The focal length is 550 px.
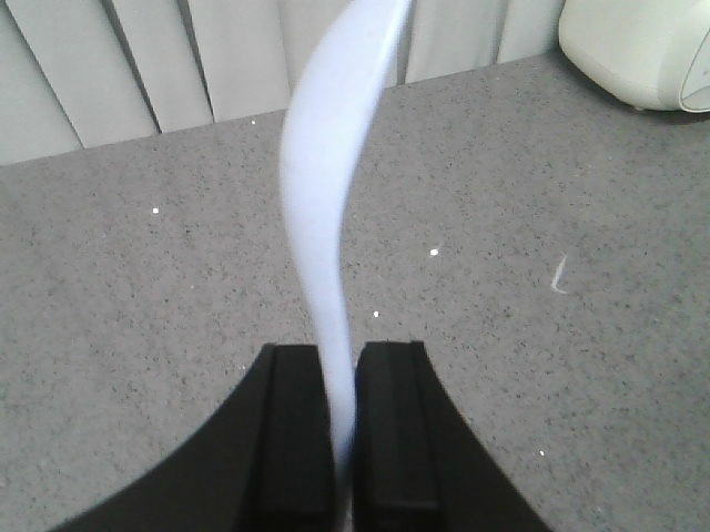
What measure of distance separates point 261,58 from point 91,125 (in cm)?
19.5

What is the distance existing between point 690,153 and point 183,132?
54.2 centimetres

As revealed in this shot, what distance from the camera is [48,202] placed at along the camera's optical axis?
556mm

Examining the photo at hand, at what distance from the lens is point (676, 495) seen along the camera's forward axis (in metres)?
0.357

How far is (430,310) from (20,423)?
0.322m

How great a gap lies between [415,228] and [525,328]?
5.35 inches

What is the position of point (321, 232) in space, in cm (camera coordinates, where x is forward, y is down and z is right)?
(8.8, -0.2, -0.3)

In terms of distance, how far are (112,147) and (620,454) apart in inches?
21.94

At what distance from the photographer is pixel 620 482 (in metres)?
0.364

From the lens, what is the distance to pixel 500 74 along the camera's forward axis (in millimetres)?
677

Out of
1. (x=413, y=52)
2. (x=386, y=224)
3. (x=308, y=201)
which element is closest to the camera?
(x=308, y=201)

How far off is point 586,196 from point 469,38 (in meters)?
0.251

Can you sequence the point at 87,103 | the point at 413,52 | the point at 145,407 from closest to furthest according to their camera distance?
the point at 145,407 → the point at 87,103 → the point at 413,52

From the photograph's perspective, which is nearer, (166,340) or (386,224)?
(166,340)

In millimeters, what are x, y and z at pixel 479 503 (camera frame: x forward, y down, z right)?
(71, 34, 18)

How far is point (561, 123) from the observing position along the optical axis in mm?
611

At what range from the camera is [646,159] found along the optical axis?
568 mm

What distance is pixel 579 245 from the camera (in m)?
0.497

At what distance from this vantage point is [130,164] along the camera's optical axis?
59.0 centimetres

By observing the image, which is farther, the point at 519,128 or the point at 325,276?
the point at 519,128

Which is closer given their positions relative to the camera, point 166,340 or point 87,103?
point 166,340

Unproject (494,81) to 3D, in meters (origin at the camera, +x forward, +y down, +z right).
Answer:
(0.669, -0.195, 0.186)

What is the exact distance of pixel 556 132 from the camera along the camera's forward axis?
60.1 centimetres
